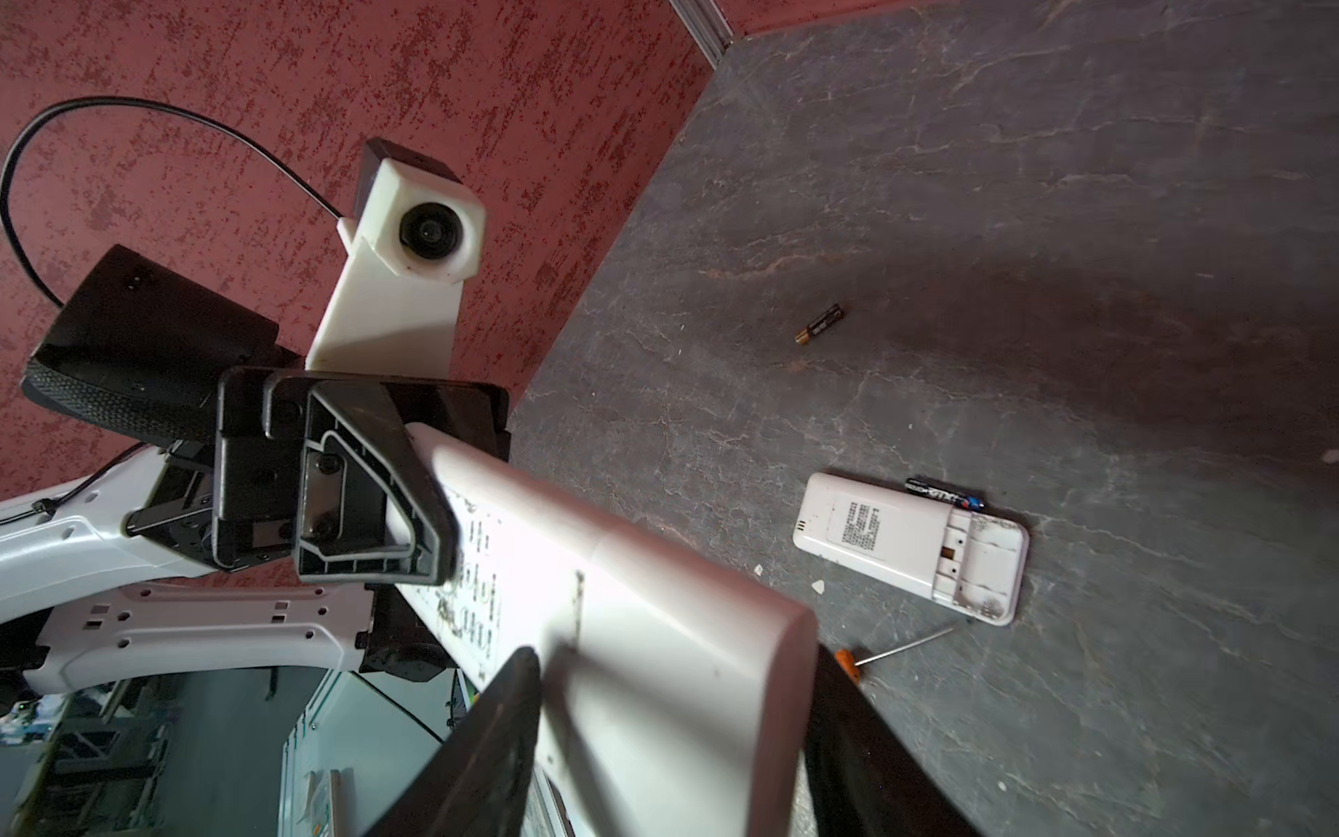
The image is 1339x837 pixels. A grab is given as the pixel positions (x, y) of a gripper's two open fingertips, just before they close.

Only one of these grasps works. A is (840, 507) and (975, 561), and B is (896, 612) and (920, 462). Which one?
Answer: B

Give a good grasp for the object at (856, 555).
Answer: [[882, 601], [918, 465]]

